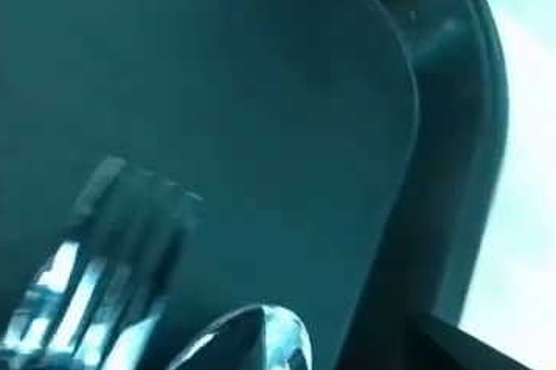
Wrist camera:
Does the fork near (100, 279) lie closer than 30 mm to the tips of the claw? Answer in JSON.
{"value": false}
